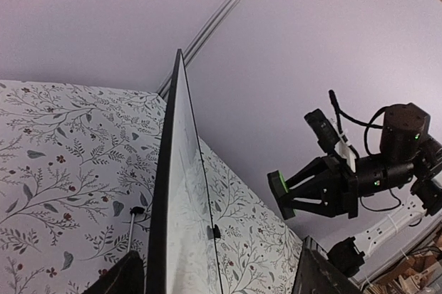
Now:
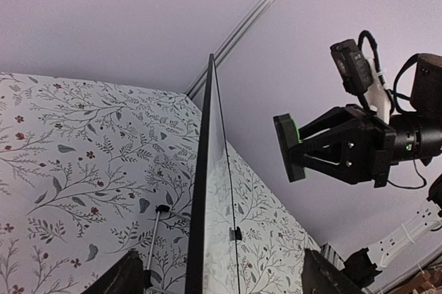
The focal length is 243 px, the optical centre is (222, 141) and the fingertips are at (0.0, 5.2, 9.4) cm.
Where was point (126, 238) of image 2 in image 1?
[101, 244]
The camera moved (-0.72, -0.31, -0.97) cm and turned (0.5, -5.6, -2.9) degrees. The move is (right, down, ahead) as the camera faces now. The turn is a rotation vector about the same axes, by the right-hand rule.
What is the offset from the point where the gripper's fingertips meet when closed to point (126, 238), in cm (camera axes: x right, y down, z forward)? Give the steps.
In image 1: (101, 244)
Lens distortion: too large to triangulate
Depth: about 30.7 cm
Right of the camera: about -13.6 cm
Down from the camera: about 13.8 cm
From the fingertips = (right, down, depth) - fingertips = (-13.6, 13.8, 30.7) - (0.0, 5.2, 9.4) = (-13.6, 8.6, 21.3) cm
Between the fingers? no
